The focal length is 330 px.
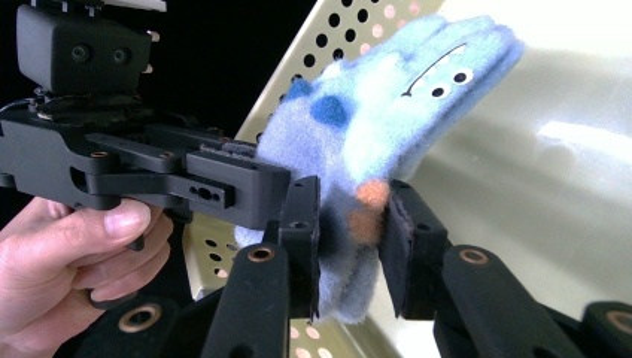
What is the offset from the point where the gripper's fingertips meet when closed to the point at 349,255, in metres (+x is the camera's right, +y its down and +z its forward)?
(0.000, 0.014, -0.024)

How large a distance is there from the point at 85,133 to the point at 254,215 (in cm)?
8.4

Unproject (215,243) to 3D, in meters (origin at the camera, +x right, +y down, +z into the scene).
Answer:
(-0.069, 0.045, 0.224)

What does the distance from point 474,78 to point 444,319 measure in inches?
2.22

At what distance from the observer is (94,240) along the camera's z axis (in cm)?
13.3

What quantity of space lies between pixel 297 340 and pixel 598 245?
14.8 centimetres

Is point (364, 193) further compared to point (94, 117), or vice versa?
point (94, 117)

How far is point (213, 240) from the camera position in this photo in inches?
8.78

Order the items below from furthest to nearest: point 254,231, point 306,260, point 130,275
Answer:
point 130,275
point 254,231
point 306,260

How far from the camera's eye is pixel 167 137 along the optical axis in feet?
0.526

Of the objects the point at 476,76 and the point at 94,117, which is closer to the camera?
the point at 476,76

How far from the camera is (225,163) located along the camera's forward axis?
11.6 centimetres

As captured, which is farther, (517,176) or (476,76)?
(517,176)

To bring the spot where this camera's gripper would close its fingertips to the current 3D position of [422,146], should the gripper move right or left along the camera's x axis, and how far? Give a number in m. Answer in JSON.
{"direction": "right", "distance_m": 0.020}

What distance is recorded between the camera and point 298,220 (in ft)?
0.237

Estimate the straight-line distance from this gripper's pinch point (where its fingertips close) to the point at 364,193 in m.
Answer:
0.026

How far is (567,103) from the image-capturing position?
15.5 cm

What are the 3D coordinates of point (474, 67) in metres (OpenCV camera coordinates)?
(0.039, -0.027, 0.080)

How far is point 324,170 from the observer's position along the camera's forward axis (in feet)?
0.387

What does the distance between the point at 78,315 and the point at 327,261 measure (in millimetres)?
160

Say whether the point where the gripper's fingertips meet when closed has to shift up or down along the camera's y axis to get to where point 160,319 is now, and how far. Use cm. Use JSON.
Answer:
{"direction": "down", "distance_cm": 1.6}

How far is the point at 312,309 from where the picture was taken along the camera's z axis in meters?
0.071

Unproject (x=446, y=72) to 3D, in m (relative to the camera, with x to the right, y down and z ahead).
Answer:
(0.034, -0.028, 0.084)

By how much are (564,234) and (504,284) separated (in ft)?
0.369

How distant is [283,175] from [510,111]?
0.136 metres

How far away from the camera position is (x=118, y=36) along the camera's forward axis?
15.7cm

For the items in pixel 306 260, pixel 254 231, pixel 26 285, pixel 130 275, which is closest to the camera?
pixel 306 260
